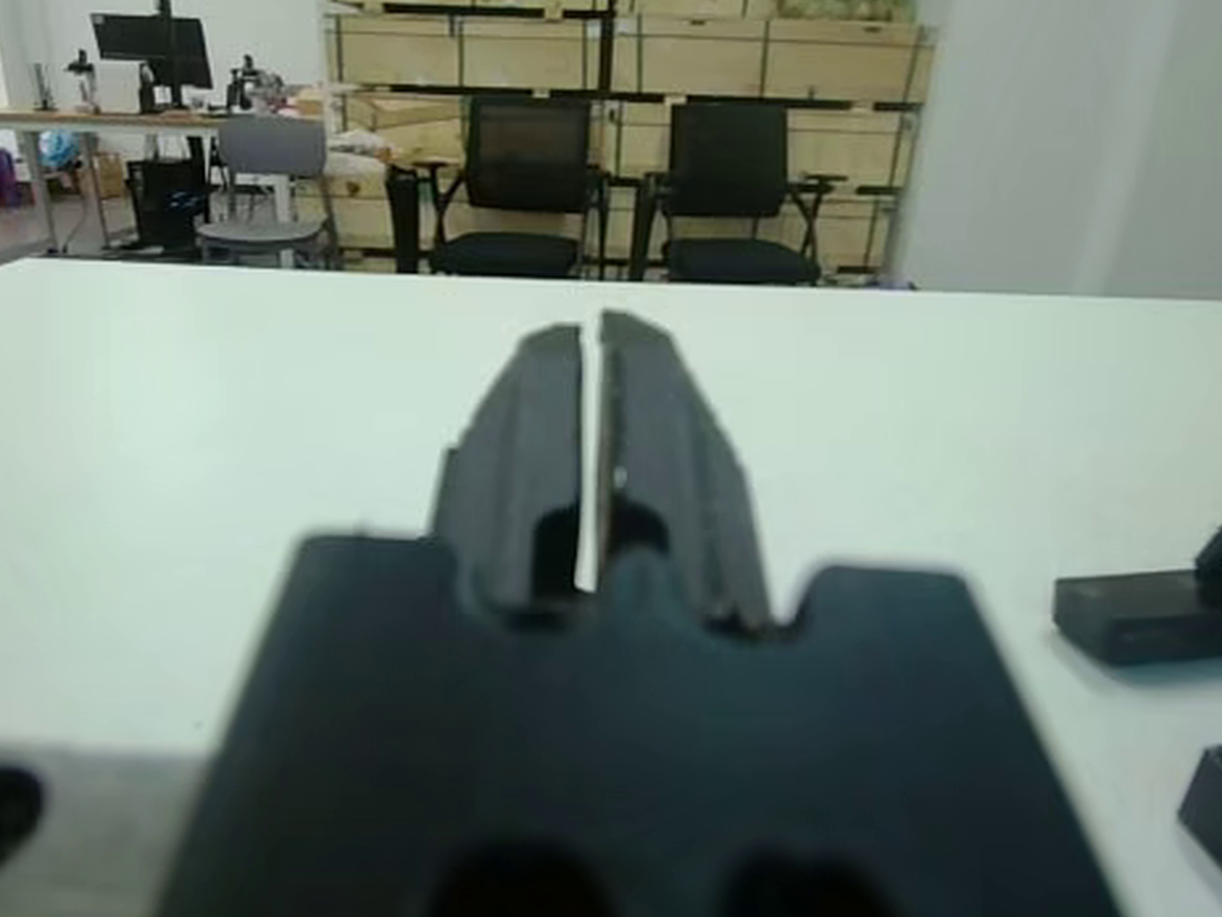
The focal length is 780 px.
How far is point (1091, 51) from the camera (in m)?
2.33
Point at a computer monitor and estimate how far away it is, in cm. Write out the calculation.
Position in the image: (119, 35)
Edge pixels: (99, 46), (206, 54)
Apparent size = √((206 - 99)² + (54 - 46)²) = 107 px
Physical size ≈ 41.7 cm
Depth = focal length · physical size / apparent size = 780 · 41.7 / 107 = 304.0 cm
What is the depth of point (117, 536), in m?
0.29
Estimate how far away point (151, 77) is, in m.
3.13
